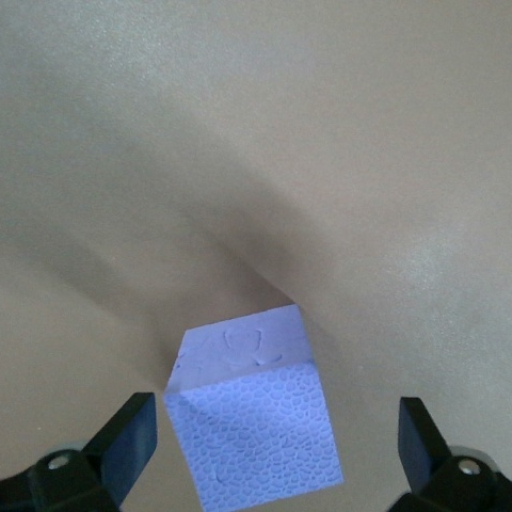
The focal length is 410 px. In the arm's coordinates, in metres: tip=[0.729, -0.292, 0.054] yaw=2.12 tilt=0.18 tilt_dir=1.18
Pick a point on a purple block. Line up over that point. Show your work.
Purple block: pixel (244, 399)
Where the gripper would land: (278, 416)
Offset right in the picture ≈ -0.013 m
Offset up in the picture ≈ 0.010 m
Picture right, in the arm's axes = (cos(yaw), sin(yaw)) = (cos(2.12), sin(2.12)) = (-0.522, 0.853)
Picture up, in the arm's axes = (-sin(yaw), cos(yaw)) = (-0.853, -0.522)
Move = offset right × picture right + offset up × picture up = -0.013 × (-0.522, 0.853) + 0.010 × (-0.853, -0.522) = (-0.002, -0.016) m
Goal = tip + move = (0.729, -0.292) + (-0.002, -0.016) = (0.727, -0.308) m
Distance to move = √((-0.002)² + (-0.016)²) = 0.016 m
Lined up to begin with (within 0.02 m)? 0.016 < 0.02, so yes
